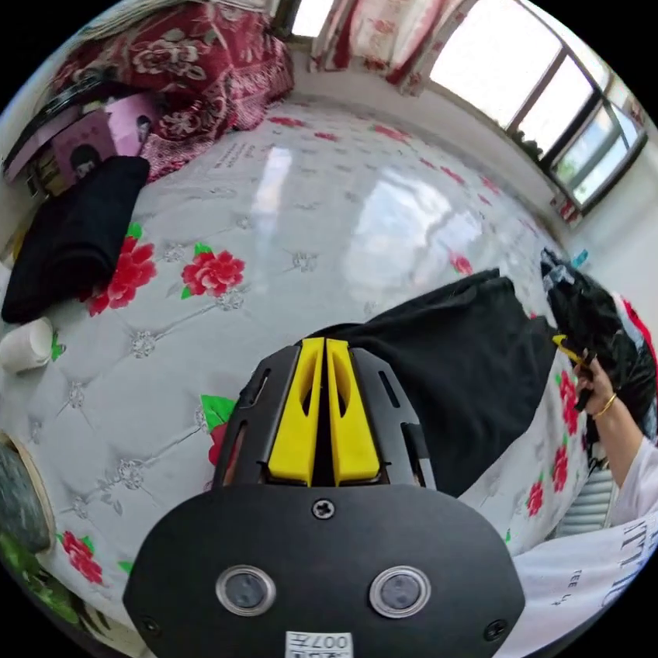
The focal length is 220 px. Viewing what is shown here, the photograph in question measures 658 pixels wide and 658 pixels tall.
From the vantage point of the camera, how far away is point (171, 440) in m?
0.158

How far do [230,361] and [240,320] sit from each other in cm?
4.8

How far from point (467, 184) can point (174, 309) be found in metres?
1.179

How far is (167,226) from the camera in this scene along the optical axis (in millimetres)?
254

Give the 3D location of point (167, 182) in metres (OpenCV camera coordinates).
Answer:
(-0.313, -0.290, 0.298)

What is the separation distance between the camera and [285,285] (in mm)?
263

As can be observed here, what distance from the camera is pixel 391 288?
1.019 ft

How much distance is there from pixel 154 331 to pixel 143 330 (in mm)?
15

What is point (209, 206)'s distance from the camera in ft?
0.953

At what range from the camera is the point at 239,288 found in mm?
244

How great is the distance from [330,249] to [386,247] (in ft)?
0.349

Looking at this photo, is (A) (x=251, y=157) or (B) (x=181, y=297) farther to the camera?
(A) (x=251, y=157)

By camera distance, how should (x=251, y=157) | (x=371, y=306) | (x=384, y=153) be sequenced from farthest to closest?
(x=384, y=153) > (x=251, y=157) > (x=371, y=306)

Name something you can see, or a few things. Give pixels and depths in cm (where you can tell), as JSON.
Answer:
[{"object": "soft black shorts", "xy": [458, 365]}, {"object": "flowery white mattress", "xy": [303, 217], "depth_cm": 32.9}]

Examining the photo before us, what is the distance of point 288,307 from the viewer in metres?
0.251

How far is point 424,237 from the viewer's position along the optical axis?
407 mm

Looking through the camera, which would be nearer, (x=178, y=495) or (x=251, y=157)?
(x=178, y=495)

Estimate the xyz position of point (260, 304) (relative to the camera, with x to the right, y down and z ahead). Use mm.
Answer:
(-79, -29, 243)
